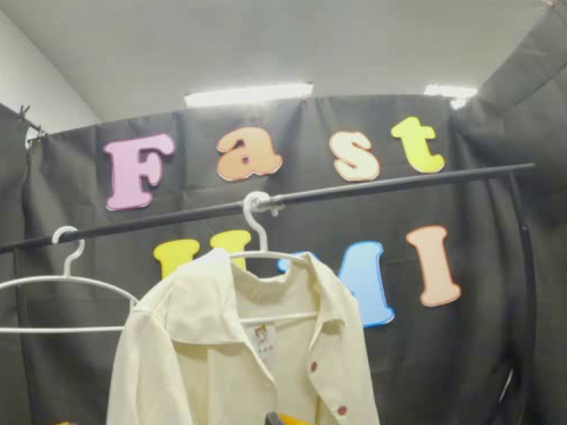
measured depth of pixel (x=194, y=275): 45.1 centimetres
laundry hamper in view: nope
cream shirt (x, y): (x=203, y=409)
